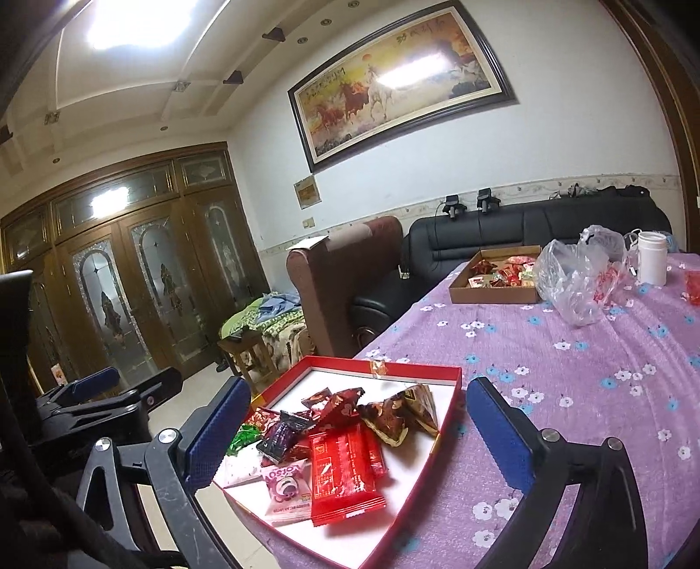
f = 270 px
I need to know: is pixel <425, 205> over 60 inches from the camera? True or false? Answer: True.
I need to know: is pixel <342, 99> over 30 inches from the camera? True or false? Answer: True.
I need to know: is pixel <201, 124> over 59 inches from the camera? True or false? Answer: True.
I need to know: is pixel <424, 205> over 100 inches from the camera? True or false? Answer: False.
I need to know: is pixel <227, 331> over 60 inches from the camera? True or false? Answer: True.
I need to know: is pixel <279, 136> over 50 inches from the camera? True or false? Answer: True.
